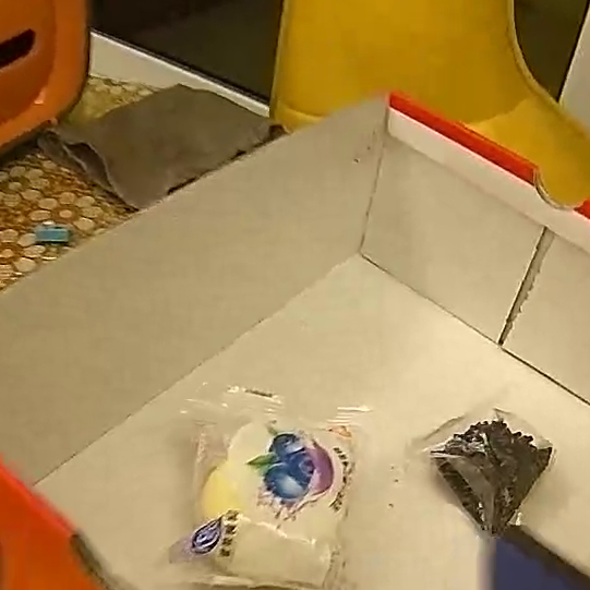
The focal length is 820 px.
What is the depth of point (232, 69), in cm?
141.9
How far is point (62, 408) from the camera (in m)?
0.323
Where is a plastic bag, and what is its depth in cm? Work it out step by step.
Position in the image: (273, 472)
Endpoints: (196, 483), (345, 499)
Size in pixels = sqrt((345 - 196)**2 + (499 - 483)**2) = 150 px
Physical size ~ 5.6 cm
Distance from the camera = focal length * physical size / size in pixels = 820 * 5.6 / 150 = 30.6 cm
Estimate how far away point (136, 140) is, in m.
0.514
